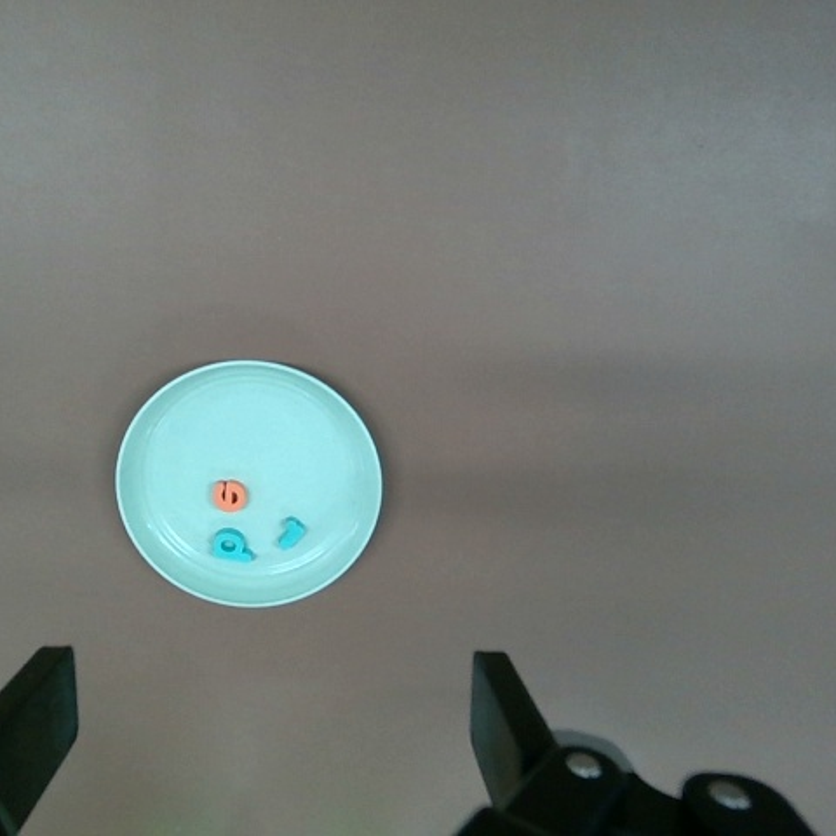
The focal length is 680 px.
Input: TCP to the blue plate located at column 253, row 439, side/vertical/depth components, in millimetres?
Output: left by 40 millimeters, up by 4 millimeters, forward by 356 millimeters
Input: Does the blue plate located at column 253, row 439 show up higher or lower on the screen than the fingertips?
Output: higher
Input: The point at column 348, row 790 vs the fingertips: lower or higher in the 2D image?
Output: lower
